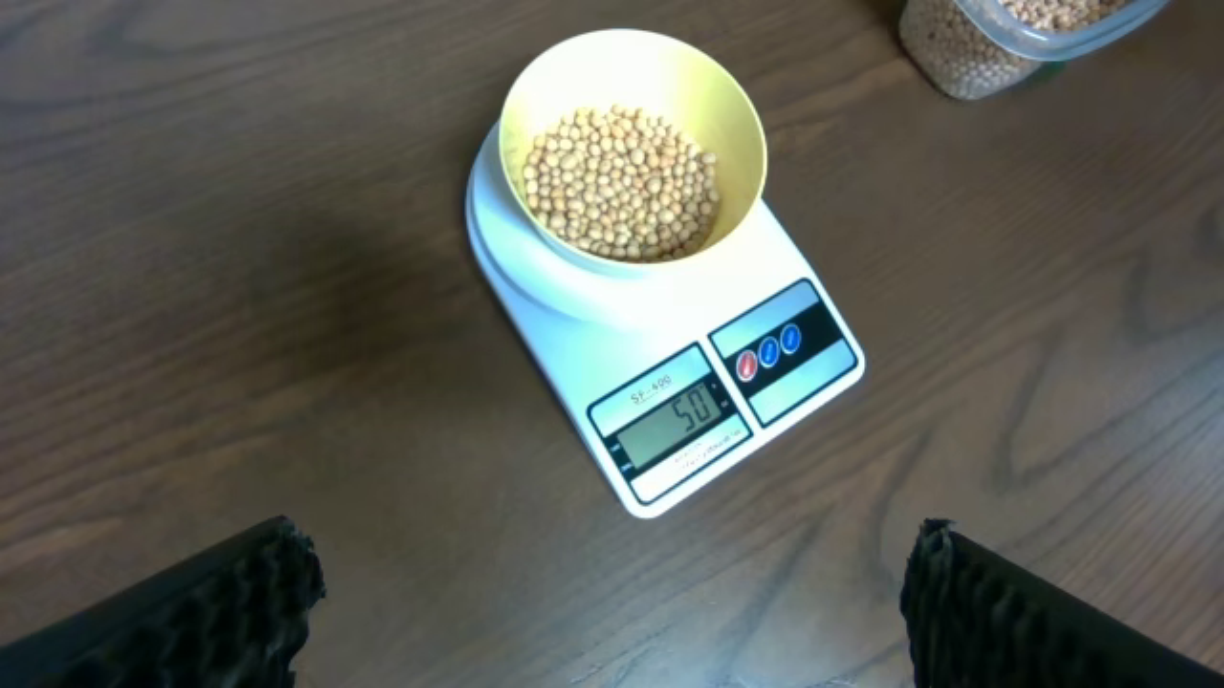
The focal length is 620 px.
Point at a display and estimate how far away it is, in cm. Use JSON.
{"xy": [685, 411], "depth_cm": 30.7}
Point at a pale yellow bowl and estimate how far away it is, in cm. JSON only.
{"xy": [626, 67], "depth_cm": 30.3}
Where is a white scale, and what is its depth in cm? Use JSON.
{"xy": [691, 356], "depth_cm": 31.3}
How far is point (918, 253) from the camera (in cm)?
37.4
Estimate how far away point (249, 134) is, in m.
0.34
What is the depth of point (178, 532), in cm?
28.0
